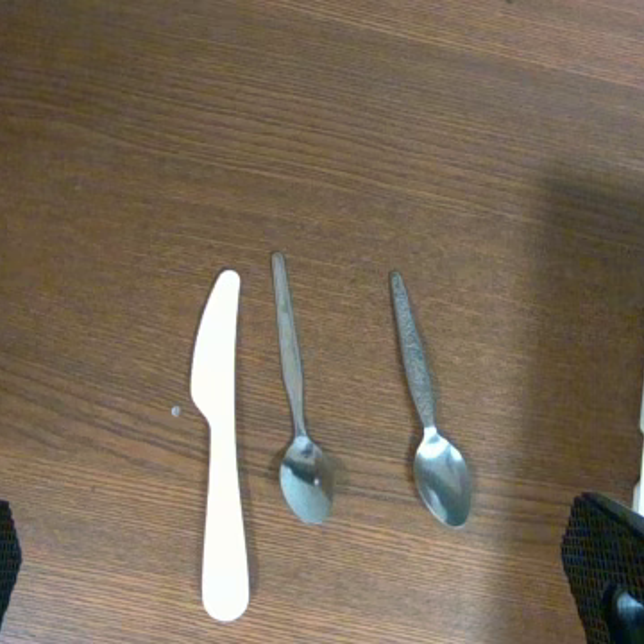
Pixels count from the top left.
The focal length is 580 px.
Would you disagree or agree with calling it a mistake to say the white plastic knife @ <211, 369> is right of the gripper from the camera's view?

agree

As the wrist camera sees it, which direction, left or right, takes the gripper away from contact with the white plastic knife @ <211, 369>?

right

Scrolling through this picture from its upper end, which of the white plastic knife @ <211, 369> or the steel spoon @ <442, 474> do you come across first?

the white plastic knife

